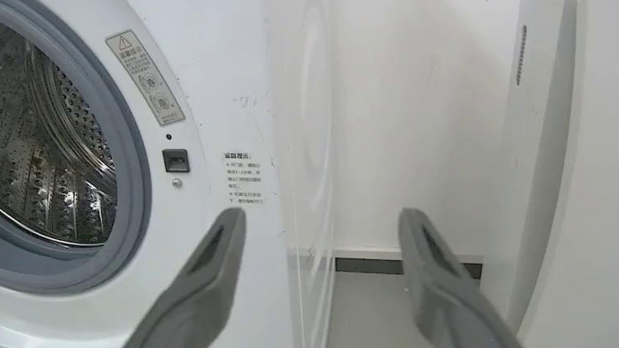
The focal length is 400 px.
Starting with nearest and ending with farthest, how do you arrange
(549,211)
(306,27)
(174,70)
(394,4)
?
(174,70) < (306,27) < (549,211) < (394,4)

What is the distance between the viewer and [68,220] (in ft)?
1.83

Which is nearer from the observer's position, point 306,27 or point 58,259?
point 306,27

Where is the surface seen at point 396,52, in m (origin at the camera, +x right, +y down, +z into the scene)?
(0.168, -0.235, 0.784)

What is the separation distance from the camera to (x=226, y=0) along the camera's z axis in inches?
11.48

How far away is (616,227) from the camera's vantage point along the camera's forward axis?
1.514ft

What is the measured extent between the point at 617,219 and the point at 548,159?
0.10 metres

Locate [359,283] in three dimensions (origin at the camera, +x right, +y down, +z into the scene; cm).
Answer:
(12.1, 26.6, 95.9)

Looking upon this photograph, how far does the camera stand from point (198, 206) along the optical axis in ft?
1.25

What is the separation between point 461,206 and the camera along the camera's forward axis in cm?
87.3

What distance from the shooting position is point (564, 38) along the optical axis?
435mm

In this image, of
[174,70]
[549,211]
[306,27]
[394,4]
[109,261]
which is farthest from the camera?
[394,4]

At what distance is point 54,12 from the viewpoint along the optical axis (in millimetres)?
335

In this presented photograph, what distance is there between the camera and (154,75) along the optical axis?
341 millimetres

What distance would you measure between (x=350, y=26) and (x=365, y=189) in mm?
345

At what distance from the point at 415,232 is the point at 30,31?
0.38 meters

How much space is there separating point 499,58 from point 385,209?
38.4cm

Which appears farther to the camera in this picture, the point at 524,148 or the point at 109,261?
the point at 524,148

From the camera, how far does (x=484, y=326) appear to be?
7.4 centimetres

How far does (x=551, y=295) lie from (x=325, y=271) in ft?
1.20

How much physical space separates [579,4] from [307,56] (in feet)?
0.95

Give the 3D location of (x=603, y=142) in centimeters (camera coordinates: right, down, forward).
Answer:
(32.4, -3.5, 43.3)

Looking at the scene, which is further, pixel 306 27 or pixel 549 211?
pixel 549 211
